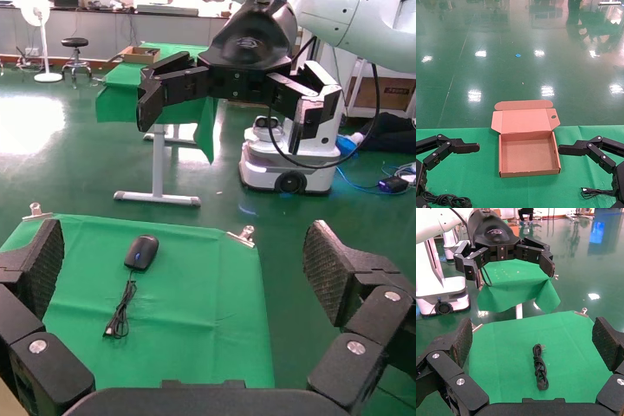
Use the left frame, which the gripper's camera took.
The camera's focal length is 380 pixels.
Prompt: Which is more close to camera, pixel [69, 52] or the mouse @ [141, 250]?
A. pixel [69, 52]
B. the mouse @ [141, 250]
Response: B

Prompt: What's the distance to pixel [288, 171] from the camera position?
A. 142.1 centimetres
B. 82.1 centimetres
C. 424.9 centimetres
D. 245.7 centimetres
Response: D

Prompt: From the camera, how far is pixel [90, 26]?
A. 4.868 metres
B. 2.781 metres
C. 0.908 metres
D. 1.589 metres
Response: A

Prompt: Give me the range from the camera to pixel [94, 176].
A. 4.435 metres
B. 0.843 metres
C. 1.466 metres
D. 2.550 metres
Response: D

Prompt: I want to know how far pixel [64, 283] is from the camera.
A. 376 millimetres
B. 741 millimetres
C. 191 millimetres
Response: B

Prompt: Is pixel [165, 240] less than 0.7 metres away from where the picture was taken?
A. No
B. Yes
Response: A

